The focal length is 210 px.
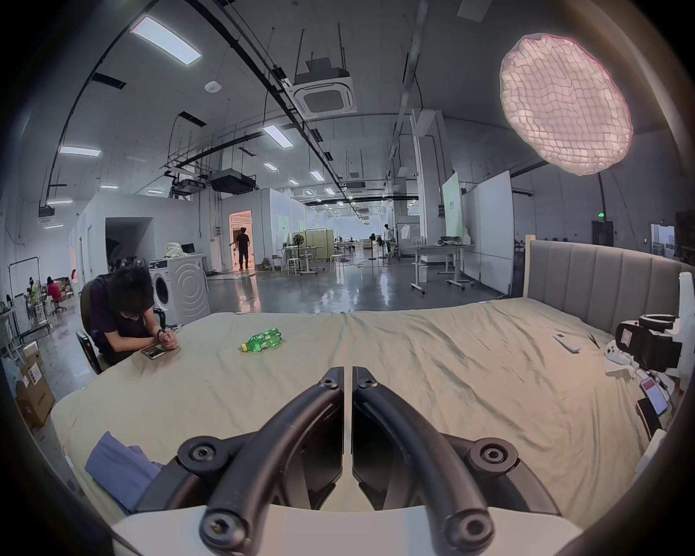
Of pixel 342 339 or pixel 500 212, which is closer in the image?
pixel 342 339

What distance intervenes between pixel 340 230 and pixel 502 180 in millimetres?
5809

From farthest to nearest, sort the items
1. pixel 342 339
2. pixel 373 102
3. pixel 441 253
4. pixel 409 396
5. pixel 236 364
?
pixel 373 102, pixel 441 253, pixel 342 339, pixel 236 364, pixel 409 396

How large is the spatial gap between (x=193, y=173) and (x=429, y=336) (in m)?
7.749

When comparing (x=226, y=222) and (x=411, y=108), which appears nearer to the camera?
(x=411, y=108)

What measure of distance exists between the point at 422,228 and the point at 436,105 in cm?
395.3

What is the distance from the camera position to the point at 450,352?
587 mm

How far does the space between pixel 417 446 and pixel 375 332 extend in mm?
779

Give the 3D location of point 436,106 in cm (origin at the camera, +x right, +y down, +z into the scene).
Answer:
(266.6, -516.0, 438.5)

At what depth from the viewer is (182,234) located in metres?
5.582

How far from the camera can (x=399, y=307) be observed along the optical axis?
2.598m

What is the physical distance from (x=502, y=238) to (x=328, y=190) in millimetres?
6582

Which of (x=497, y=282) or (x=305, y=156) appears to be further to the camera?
(x=305, y=156)

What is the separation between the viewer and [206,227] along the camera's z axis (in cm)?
612.1

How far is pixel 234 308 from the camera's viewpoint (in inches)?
116.41

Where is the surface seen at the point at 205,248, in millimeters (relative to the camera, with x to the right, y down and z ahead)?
(-5073, -1082, 6169)

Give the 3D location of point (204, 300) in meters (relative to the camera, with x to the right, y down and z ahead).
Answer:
(-1.891, 0.292, 2.301)

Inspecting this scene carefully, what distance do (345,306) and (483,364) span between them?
7.922 ft

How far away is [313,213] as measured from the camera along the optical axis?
733.7cm

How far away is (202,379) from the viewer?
0.478 meters

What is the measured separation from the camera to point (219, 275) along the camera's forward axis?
6189mm

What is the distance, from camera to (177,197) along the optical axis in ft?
17.753

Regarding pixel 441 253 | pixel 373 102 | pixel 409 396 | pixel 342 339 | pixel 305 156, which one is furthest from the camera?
pixel 305 156
